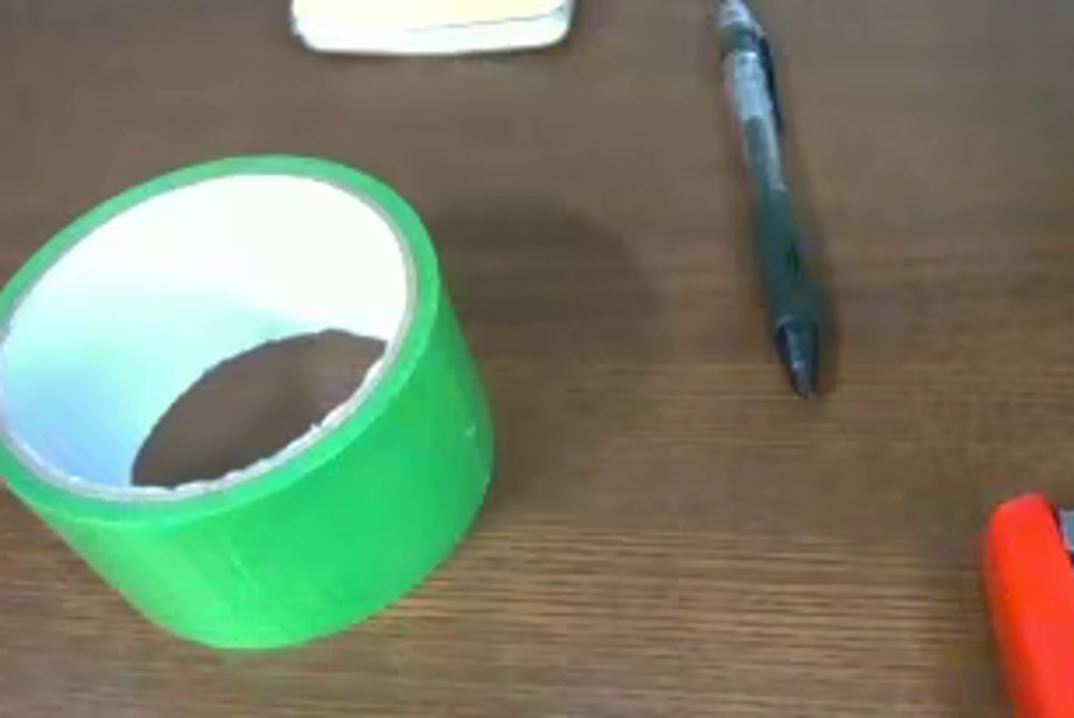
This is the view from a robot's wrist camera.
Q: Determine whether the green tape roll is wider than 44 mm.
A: yes
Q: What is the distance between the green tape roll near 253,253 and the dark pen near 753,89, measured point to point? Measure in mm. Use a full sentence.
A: The distance of the green tape roll near 253,253 from the dark pen near 753,89 is about 137 mm.
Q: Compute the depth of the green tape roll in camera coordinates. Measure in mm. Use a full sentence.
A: The camera is separated from the green tape roll by 246 mm.
